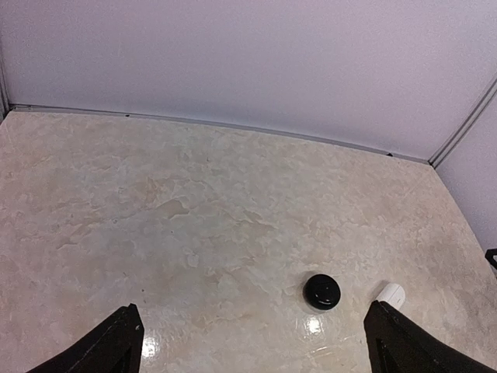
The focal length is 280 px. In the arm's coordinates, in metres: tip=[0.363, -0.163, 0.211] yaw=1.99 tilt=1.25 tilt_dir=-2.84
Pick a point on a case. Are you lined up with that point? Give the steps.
Case: at (390, 294)
Where the gripper would land, going straight down: (188, 369)
Offset right in the picture ≈ 0.272 m
Offset up in the picture ≈ 0.095 m
Picture right, in the arm's axes = (cos(yaw), sin(yaw)) = (cos(1.99), sin(1.99)) = (-0.407, 0.913)
Picture up, in the arm's axes = (-sin(yaw), cos(yaw)) = (-0.913, -0.407)
Move = offset right × picture right + offset up × picture up = 0.272 × (-0.407, 0.913) + 0.095 × (-0.913, -0.407) = (-0.197, 0.210) m
Target = tip + move = (0.363, -0.163) + (-0.197, 0.210) = (0.166, 0.047) m
Length of the move = √((-0.197)² + 0.210²) = 0.288 m
Lined up (within 0.02 m)? 0.288 ≥ 0.02, so no
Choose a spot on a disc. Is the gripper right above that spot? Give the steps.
Disc: at (321, 291)
Where the gripper would land, going straight down: (188, 369)
Offset right in the picture ≈ 0.152 m
Offset up in the picture ≈ 0.098 m
Picture right, in the arm's axes = (cos(yaw), sin(yaw)) = (cos(1.99), sin(1.99)) = (-0.407, 0.913)
Picture up, in the arm's axes = (-sin(yaw), cos(yaw)) = (-0.913, -0.407)
Move = offset right × picture right + offset up × picture up = 0.152 × (-0.407, 0.913) + 0.098 × (-0.913, -0.407) = (-0.151, 0.099) m
Target = tip + move = (0.363, -0.163) + (-0.151, 0.099) = (0.212, -0.064) m
Length of the move = √((-0.151)² + 0.099²) = 0.181 m
Lined up (within 0.02 m)? 0.181 ≥ 0.02, so no
